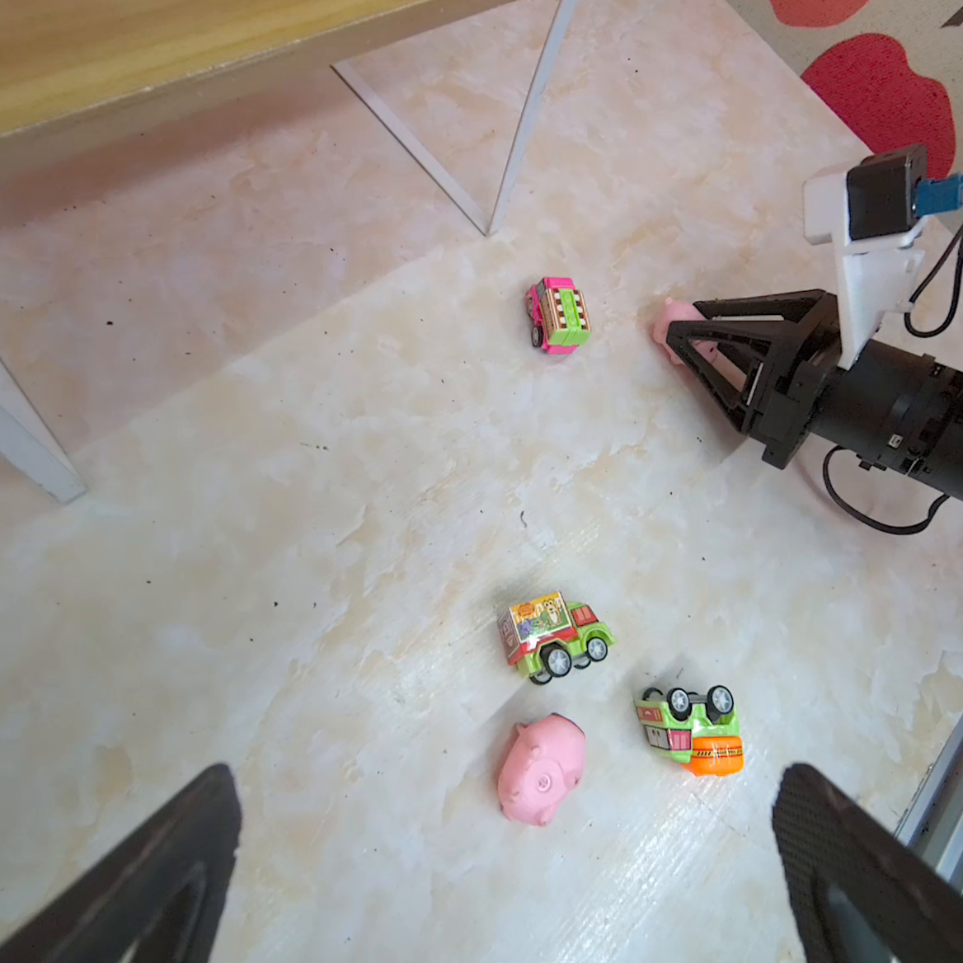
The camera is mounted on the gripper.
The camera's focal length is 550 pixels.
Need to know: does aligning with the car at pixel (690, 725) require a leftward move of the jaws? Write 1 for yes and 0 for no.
0
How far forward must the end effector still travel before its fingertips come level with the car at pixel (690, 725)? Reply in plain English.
Looking down the gripper's axis, the fingertips are behind the car at pixel (690, 725) by 127 millimeters.
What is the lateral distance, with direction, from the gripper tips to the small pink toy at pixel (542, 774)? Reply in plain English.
The horizontal offset in the image from the tool tip to the small pink toy at pixel (542, 774) is 16 millimeters to the right.
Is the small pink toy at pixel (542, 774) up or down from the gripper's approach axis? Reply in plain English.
In the gripper's frame, pointing straight at the small pink toy at pixel (542, 774) requires the gripper to move down.
